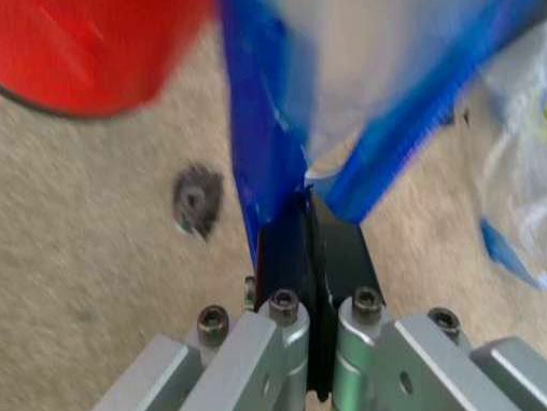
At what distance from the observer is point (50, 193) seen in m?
0.33

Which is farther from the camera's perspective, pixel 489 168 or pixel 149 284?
pixel 489 168

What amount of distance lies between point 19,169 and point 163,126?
0.465ft

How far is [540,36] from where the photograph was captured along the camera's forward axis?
1.781 feet

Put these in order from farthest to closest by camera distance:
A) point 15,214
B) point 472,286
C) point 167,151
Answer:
1. point 472,286
2. point 167,151
3. point 15,214

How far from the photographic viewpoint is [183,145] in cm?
40.3

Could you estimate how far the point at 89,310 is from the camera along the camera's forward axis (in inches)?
12.50

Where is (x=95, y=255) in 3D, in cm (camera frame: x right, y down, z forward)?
(-17.0, 3.6, 33.3)

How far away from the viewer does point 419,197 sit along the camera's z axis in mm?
513

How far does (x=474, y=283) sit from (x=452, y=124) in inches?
7.96

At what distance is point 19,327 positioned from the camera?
11.60 inches

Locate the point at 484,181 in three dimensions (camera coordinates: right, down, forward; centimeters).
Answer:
(33.2, -2.8, 54.9)

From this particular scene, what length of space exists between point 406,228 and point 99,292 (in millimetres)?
386

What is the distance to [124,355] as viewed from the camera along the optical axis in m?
0.32

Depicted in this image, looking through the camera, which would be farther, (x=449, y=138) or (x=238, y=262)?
(x=449, y=138)

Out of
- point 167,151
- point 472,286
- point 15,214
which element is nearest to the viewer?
point 15,214

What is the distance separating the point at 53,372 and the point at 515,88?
67.1 cm

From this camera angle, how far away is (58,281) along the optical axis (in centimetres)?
31.6

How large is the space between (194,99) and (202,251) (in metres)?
0.15

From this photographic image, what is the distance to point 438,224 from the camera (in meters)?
0.51

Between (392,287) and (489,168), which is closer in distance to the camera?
(392,287)

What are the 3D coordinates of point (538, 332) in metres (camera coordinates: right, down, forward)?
(0.414, 0.149, 0.540)

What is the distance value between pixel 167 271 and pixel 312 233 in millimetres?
264
